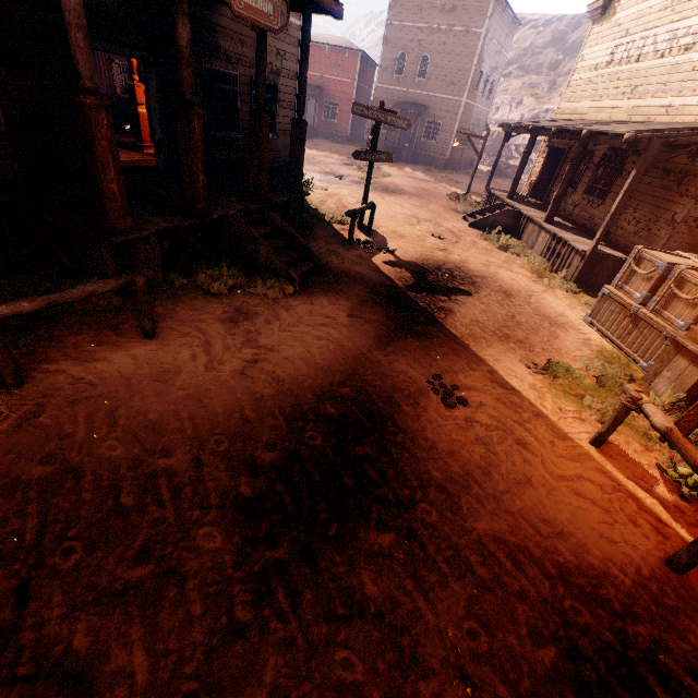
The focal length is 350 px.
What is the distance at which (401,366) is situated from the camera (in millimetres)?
5340

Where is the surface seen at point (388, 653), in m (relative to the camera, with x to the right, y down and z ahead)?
(0.28, 2.16, 2.48)

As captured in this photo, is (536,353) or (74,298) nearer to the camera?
(74,298)

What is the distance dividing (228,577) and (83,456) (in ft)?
6.05

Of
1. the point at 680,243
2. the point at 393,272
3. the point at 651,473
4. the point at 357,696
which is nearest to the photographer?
the point at 357,696

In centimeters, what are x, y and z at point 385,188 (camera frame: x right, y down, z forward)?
(192, -846, 1836)

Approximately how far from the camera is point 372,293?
290 inches

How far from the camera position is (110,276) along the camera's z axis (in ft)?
18.1

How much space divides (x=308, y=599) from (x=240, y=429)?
182 cm

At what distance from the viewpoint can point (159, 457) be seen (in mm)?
3424

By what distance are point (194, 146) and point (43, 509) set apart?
5.63m

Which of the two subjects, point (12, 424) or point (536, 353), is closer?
point (12, 424)

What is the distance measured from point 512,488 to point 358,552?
1918 mm

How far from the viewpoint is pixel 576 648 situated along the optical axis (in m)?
2.70

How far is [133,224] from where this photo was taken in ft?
17.6

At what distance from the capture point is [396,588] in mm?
2830

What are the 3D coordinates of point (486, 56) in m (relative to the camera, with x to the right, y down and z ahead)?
(10.61, -22.52, 26.84)

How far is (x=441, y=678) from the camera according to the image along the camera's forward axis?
7.91 feet

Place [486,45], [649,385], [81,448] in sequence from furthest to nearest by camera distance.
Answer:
[486,45] → [649,385] → [81,448]

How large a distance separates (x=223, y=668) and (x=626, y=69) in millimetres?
18222

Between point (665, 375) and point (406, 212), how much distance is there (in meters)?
10.9

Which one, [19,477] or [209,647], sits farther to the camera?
[19,477]

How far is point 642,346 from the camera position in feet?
21.6
